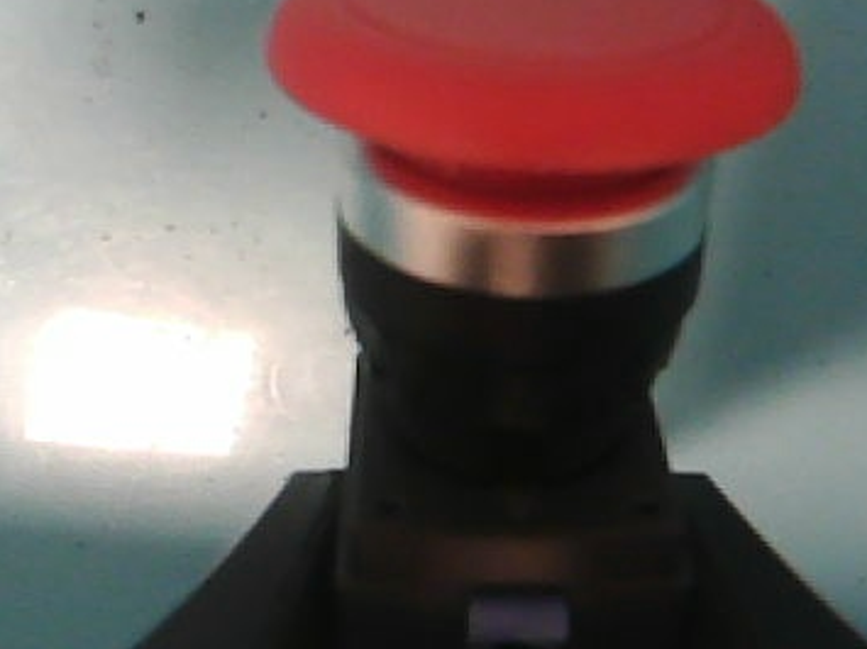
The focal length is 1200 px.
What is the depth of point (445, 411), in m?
0.094
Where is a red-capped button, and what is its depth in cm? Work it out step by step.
Position in the image: (499, 54)
Opposite edges: (269, 61), (794, 53)
Size in pixels = √((794 - 269)² + (61 - 53)²) = 525 px
Physical size ≈ 3.9 cm
Depth = focal length × physical size / size in pixels = 1200 × 3.9 / 525 = 8.9 cm
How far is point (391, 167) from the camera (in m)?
0.086
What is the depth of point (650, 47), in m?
0.085
